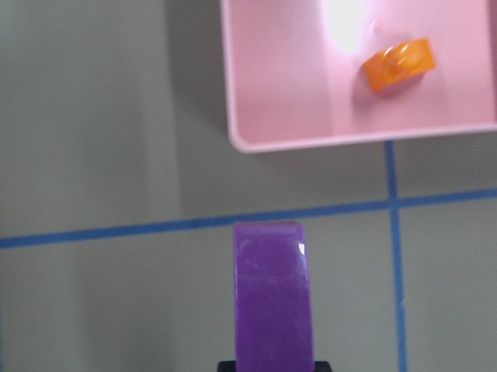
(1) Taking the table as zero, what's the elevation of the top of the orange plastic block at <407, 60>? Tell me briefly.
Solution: It reaches 3.1 centimetres.
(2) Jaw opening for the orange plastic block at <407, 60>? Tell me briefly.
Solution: Just about 3.4 centimetres.
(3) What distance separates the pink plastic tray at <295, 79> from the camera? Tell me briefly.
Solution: Estimated at 37.0 centimetres.
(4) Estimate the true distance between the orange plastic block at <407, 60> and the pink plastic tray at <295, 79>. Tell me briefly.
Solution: That's roughly 10.8 centimetres.
